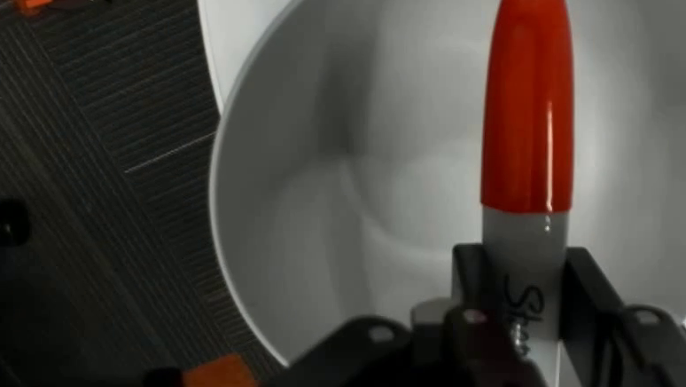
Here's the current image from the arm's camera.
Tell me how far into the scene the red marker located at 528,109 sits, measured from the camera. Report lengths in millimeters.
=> I'd say 146 mm.
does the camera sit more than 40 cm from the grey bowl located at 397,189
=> no
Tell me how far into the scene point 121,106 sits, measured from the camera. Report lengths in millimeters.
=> Roughly 1018 mm from the viewpoint.
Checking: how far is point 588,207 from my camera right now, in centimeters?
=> Around 26.6 cm.
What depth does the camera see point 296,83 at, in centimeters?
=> Roughly 21.7 cm.
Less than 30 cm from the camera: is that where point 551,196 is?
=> yes
